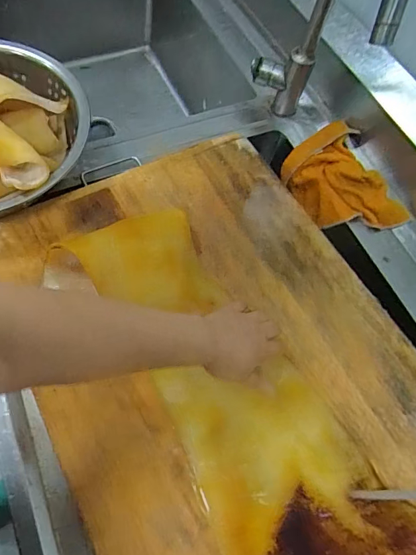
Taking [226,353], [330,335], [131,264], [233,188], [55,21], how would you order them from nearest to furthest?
[226,353] < [131,264] < [330,335] < [233,188] < [55,21]

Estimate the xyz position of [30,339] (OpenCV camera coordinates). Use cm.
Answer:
(-12.5, 4.3, 27.2)

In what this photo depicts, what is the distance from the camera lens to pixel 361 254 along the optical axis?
661 millimetres

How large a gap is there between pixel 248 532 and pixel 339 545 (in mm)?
85

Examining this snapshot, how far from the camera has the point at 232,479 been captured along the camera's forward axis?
45.2 centimetres

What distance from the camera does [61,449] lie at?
0.441m

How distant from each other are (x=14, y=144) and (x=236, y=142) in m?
0.344

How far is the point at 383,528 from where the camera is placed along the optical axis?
42.8cm

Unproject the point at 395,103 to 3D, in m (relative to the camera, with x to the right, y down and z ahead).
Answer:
(0.267, -0.256, 0.650)

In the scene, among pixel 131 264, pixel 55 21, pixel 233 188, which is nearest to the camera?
pixel 131 264

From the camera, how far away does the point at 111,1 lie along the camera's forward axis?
983 millimetres

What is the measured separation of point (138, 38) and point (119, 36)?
0.050m

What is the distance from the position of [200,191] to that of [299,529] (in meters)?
0.439

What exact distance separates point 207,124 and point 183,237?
0.281 m

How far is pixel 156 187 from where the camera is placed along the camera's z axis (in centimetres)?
61.2

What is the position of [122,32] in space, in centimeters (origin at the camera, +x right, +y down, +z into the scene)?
(-23.1, -64.8, 105.5)

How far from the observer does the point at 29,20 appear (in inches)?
37.27

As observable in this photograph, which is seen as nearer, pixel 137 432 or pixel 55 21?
pixel 137 432

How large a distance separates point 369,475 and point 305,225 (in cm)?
32.5

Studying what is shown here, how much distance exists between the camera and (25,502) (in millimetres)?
431

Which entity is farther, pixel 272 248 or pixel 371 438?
pixel 272 248

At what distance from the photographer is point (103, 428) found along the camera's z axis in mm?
455

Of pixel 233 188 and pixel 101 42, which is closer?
pixel 233 188
